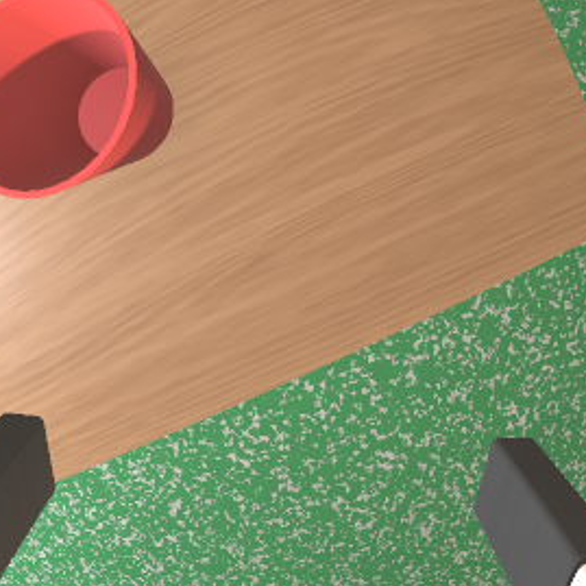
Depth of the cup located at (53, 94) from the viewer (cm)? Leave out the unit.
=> 23.7
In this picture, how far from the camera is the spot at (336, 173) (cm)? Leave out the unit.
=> 28.2
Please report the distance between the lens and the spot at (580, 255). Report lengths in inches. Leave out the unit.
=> 11.5
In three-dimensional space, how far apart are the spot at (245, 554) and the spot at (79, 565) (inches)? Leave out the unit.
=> 5.9
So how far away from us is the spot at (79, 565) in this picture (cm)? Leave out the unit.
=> 35.8
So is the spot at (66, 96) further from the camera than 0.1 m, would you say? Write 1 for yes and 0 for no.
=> 1
